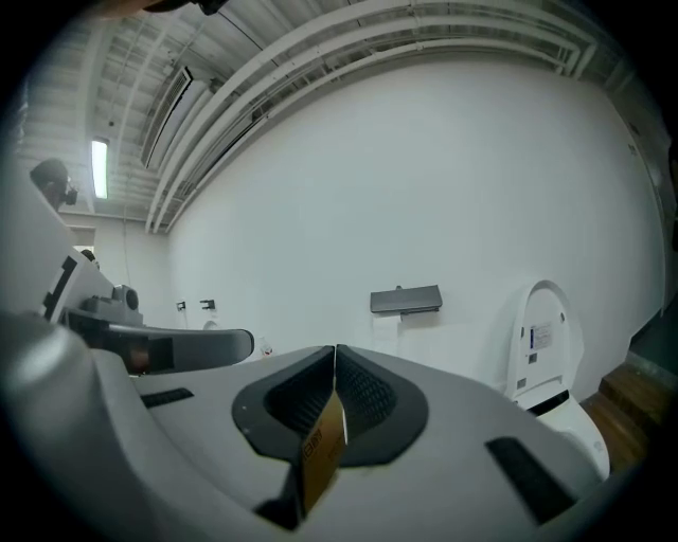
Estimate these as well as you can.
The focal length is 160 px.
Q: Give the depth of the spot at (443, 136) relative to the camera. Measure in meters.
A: approximately 0.575 m
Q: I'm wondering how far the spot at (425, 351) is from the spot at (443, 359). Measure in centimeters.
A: approximately 9.4 cm
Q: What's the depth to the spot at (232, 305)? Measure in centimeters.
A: approximately 120.1 cm
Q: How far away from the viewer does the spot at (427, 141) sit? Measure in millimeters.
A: approximately 610 mm
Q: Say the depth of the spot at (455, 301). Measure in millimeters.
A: approximately 583 mm
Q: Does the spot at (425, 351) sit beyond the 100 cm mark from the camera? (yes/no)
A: no
